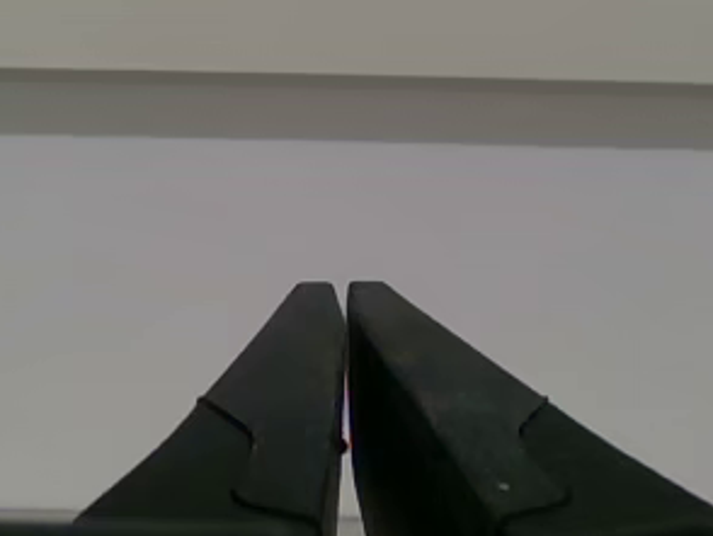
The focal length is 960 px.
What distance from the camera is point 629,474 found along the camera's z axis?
0.067m

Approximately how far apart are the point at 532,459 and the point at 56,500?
59.3 centimetres

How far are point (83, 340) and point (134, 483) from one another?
52.6 cm

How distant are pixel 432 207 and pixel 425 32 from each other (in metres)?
0.117

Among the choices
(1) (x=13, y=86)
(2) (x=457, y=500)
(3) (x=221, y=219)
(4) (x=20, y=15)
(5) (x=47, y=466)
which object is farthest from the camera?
(5) (x=47, y=466)

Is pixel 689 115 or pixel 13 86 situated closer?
pixel 13 86

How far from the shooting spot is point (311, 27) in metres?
0.470

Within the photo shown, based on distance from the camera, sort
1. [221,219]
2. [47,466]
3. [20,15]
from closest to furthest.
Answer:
1. [20,15]
2. [221,219]
3. [47,466]

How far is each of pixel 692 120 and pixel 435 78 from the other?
167mm

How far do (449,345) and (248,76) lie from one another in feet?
1.461

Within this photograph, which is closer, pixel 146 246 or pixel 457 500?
pixel 457 500

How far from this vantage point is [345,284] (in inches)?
22.56

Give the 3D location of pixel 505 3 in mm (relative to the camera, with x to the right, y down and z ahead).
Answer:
(74, -132, 478)

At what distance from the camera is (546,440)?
0.071 m

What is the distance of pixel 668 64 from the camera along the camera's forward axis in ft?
1.657

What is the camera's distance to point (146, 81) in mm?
507

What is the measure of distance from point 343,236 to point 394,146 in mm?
61

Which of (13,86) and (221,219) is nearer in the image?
(13,86)

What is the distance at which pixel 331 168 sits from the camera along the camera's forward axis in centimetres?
54.4

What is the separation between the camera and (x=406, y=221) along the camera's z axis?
562 millimetres

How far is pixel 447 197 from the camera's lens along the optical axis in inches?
22.05

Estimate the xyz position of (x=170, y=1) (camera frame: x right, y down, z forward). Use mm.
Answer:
(-91, -131, 454)

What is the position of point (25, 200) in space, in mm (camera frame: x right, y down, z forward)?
(-189, -38, 526)
